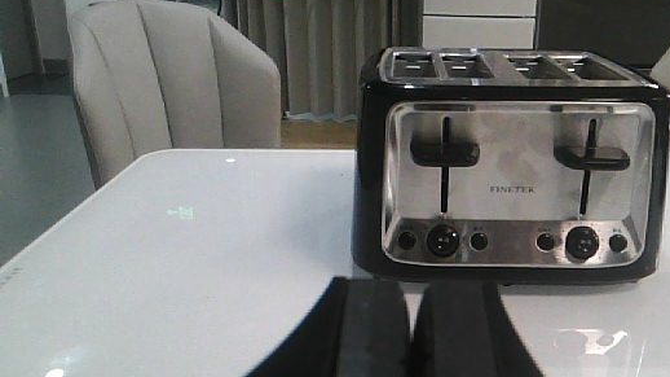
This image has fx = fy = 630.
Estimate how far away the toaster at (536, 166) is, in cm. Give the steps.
Actual size ≈ 25.4 cm
Edge pixels: (355, 162), (667, 170)
Size in the image = sqrt((667 - 355)^2 + (170 - 162)^2) = 312 px
Depth = focal length * actual size / size in the image = 630 * 25.4 / 312 = 51.3 cm
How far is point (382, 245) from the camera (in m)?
0.528
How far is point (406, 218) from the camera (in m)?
0.529
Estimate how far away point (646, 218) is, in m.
0.525
